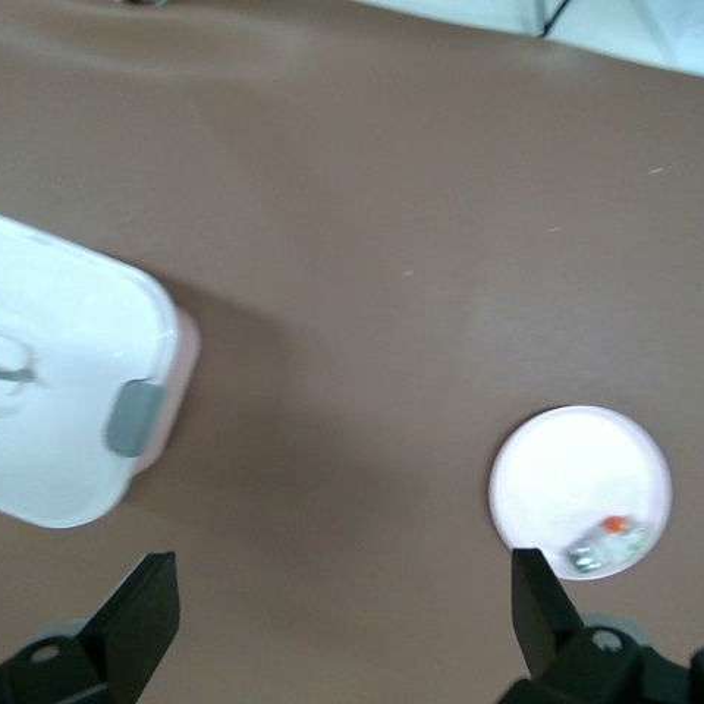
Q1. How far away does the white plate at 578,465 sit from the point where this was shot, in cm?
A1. 61.5 cm

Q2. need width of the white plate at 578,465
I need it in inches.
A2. 7.6 in

